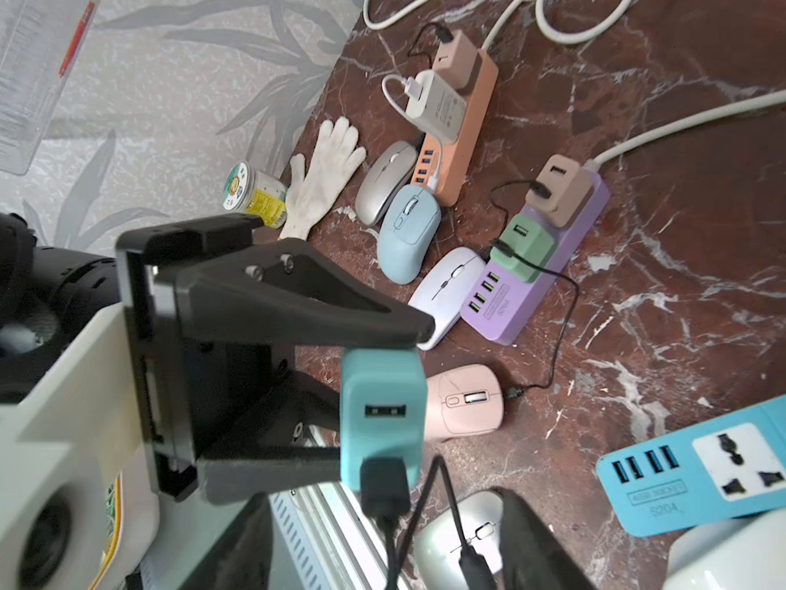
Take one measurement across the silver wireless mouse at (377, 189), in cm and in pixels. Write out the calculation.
Actual size ≈ 10.9 cm
Edge pixels: (358, 218), (409, 145)
Size in pixels = √((409 − 358)² + (218 − 145)²) = 89 px
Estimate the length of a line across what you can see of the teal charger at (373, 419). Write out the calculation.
Actual size ≈ 2.6 cm
Edge pixels: (340, 419), (425, 420)
Size in pixels = √((425 − 340)² + (420 − 419)²) = 85 px
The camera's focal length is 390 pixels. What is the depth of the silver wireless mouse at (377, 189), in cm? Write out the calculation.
Distance from the camera = focal length × actual size ÷ size in pixels = 390 × 10.9 ÷ 89 = 47.8 cm
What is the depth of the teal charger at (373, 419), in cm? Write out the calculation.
Distance from the camera = focal length × actual size ÷ size in pixels = 390 × 2.6 ÷ 85 = 11.9 cm
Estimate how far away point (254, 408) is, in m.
0.173
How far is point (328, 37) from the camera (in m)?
0.699
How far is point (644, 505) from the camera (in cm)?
26.0
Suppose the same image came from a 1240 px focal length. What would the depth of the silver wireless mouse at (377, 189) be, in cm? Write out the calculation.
Distance from the camera = focal length × actual size ÷ size in pixels = 1240 × 10.9 ÷ 89 = 151.9 cm
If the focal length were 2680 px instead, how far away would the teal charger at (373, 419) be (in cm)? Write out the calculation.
Distance from the camera = focal length × actual size ÷ size in pixels = 2680 × 2.6 ÷ 85 = 82.0 cm
